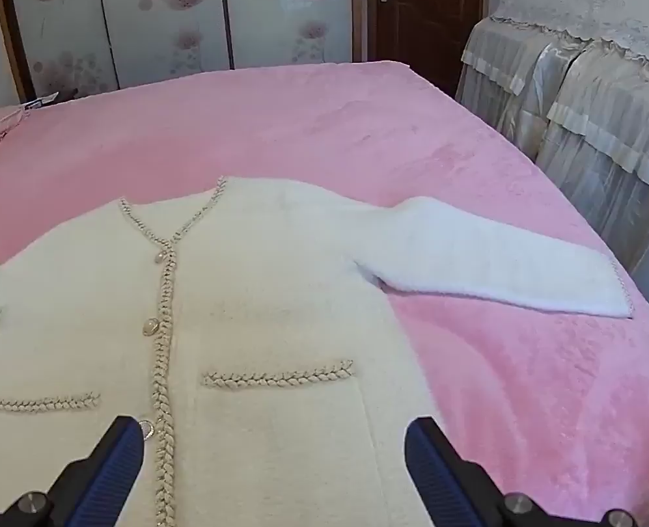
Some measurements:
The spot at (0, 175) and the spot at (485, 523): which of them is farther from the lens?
the spot at (0, 175)
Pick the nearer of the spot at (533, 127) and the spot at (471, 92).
the spot at (533, 127)
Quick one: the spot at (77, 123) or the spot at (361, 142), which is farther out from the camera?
the spot at (77, 123)
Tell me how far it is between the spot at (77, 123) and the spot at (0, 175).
357 millimetres
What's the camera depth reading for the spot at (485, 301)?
455 millimetres
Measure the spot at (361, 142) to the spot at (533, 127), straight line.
936 millimetres
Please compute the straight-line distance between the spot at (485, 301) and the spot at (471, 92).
1814 millimetres
